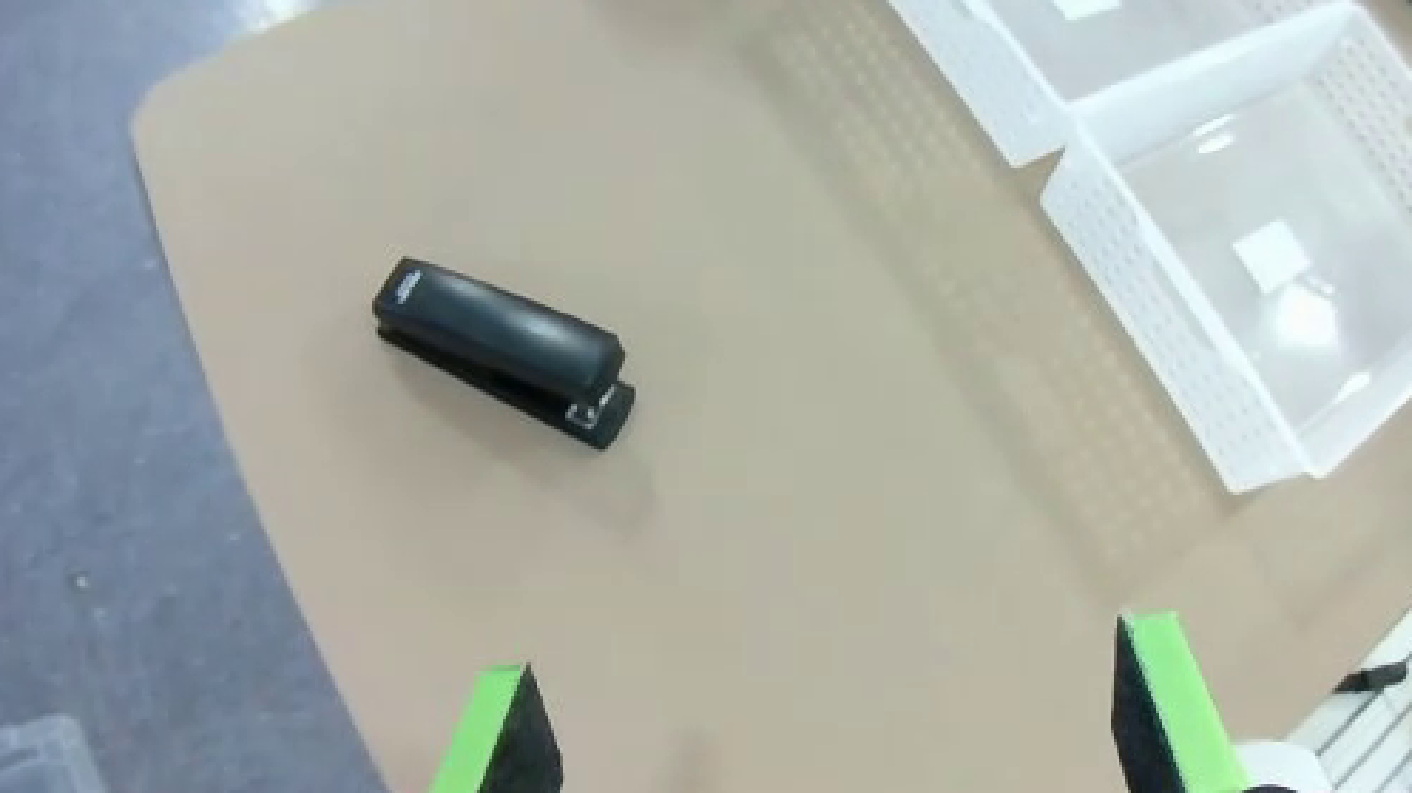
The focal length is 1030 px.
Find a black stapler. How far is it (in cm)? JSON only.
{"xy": [541, 359], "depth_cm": 40.6}
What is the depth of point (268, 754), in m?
1.188
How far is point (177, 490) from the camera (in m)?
1.292
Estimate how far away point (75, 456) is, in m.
1.277
